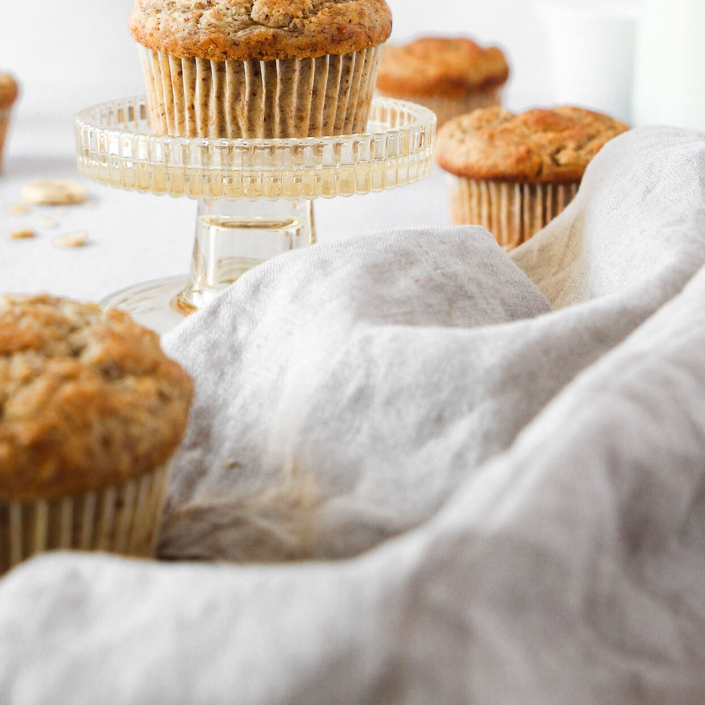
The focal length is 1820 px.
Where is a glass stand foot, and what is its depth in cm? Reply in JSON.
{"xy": [218, 257], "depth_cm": 54.1}
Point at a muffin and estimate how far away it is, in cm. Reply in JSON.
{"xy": [259, 45], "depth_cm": 50.5}
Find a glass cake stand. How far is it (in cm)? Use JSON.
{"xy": [243, 188], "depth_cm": 49.9}
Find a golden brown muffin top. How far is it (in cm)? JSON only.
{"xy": [259, 15], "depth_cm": 50.6}
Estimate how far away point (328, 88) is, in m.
0.525
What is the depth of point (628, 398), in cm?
35.8
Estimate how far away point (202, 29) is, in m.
0.507
